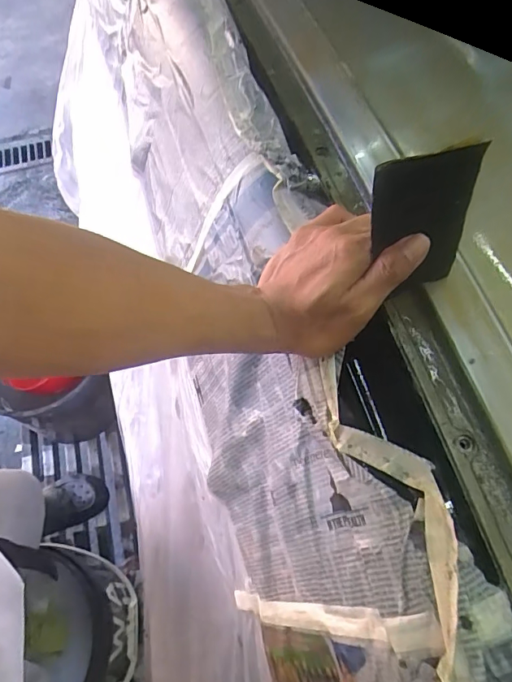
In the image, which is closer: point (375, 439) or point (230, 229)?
point (375, 439)

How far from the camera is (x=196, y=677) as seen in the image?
62.1cm

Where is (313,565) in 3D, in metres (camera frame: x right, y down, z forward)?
(0.044, 0.174, 0.360)

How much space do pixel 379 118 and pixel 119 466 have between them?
1.007m

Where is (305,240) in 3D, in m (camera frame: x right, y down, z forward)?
(0.037, -0.074, 0.343)

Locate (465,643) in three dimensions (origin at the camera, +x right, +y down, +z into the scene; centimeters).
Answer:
(11.8, 17.0, 26.2)

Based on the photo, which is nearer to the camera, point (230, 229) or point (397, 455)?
point (397, 455)

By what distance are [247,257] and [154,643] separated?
0.653 meters

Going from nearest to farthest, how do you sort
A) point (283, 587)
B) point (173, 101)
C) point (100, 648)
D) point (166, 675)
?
point (283, 587) → point (173, 101) → point (166, 675) → point (100, 648)

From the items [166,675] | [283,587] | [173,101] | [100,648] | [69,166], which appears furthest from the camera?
[69,166]

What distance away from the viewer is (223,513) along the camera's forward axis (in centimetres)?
49.4

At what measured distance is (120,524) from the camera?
1148 millimetres

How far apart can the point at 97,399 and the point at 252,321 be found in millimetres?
898

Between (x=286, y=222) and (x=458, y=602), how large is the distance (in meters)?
0.295

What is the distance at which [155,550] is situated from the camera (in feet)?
2.591

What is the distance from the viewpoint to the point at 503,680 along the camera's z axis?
25.6 centimetres

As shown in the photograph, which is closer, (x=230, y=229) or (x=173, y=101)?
(x=230, y=229)

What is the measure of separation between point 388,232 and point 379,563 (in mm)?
214

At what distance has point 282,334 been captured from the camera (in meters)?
0.329

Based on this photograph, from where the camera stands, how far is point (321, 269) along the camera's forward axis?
0.315 metres

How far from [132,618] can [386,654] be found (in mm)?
808

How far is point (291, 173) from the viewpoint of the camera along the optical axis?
410mm

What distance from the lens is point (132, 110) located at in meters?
0.713
